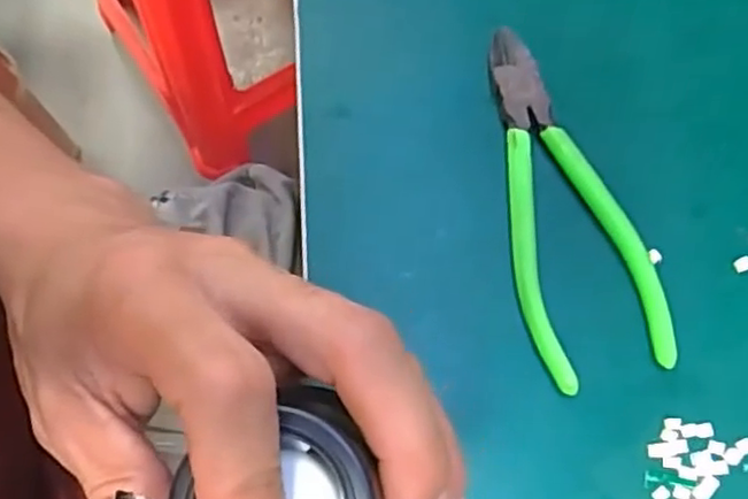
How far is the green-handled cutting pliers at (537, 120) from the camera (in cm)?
30.6
